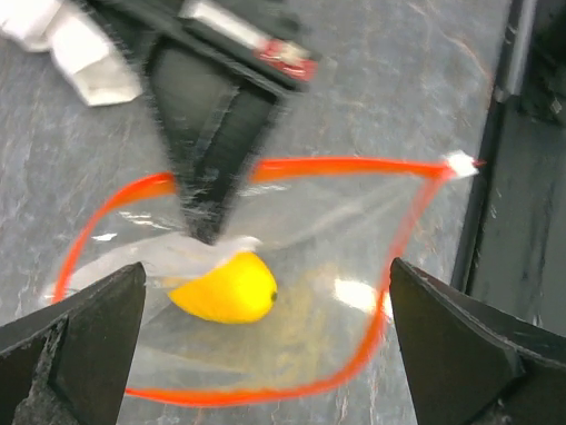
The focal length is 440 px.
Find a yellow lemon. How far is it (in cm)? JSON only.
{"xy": [236, 294], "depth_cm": 31.7}
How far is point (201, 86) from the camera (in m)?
0.18
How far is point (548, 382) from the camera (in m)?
0.06
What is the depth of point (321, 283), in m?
0.41
